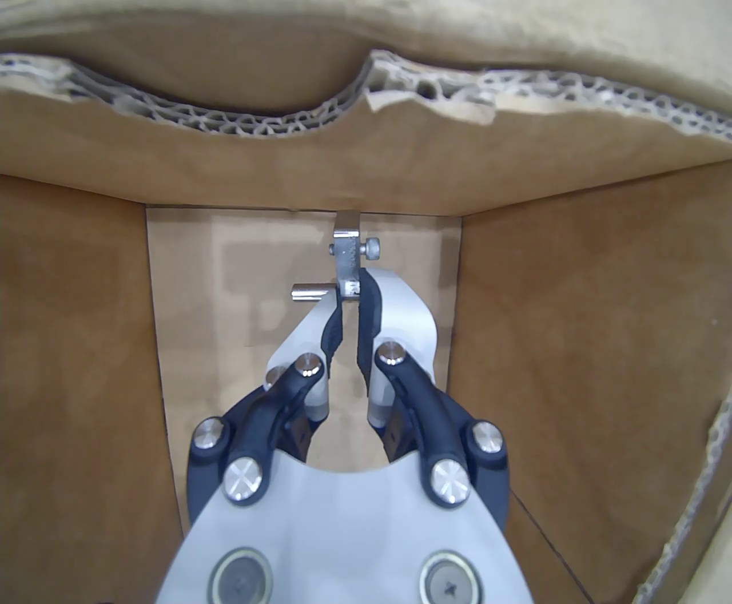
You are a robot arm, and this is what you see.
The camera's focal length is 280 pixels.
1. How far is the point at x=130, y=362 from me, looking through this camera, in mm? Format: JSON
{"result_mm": 167}
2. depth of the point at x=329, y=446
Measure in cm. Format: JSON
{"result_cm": 21.2}
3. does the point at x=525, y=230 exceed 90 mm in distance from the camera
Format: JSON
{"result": true}
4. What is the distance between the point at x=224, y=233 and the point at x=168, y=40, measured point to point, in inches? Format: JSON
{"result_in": 6.1}
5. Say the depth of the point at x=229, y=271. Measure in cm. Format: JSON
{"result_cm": 18.5}
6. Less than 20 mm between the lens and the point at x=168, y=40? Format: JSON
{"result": false}
